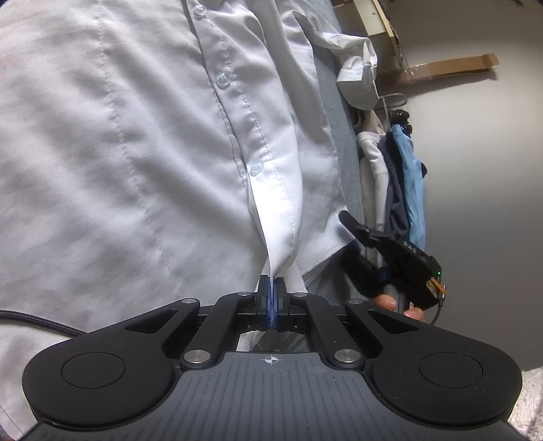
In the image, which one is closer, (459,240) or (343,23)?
(343,23)

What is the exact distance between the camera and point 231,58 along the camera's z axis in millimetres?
169

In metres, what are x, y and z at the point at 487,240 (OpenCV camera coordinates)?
(1.269, 0.106, 1.101)

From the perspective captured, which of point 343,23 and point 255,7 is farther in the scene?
point 343,23

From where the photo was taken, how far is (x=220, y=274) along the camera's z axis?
159mm

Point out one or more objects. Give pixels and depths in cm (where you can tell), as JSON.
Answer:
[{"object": "sleeve cuff", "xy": [360, 81], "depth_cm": 40.4}, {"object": "grey blanket", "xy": [343, 159]}, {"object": "white shirt", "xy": [136, 153], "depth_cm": 11.1}]

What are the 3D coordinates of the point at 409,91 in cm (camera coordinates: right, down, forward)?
(84.6, -82.3, 125.7)

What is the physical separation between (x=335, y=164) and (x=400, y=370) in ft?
0.91

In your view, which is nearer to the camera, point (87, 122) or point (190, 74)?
point (87, 122)

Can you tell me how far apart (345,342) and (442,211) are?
152.9cm

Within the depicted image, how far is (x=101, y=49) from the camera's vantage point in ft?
0.28

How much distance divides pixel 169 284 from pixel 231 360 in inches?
3.27

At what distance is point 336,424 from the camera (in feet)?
0.12

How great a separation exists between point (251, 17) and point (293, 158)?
15.7 cm

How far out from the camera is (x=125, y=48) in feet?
0.32

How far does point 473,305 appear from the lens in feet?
3.79

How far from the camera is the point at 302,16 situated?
259mm

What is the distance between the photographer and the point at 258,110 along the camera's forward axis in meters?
0.20
